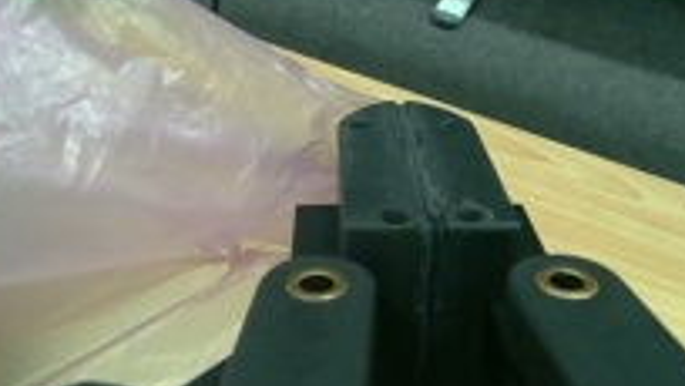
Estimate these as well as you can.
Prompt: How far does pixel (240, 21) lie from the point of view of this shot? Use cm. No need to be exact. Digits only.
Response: 156

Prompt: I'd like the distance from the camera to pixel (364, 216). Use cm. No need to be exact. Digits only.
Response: 8

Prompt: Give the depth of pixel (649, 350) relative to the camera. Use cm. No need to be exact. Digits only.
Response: 6

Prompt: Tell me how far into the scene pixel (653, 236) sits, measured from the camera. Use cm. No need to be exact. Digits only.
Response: 37

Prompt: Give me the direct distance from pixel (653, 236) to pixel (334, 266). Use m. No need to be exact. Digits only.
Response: 0.34

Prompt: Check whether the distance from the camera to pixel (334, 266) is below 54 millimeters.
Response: No

